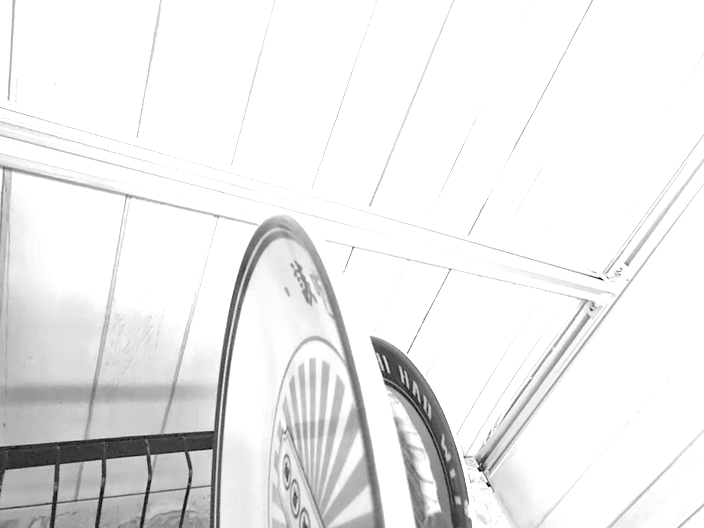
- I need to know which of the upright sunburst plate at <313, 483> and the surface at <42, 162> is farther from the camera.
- The surface at <42, 162>.
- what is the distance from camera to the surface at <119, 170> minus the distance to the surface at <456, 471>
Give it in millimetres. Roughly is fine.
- Approx. 144 millimeters.
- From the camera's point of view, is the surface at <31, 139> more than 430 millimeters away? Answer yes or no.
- No.
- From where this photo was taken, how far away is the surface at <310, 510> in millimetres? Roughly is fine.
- Approx. 156 millimeters.
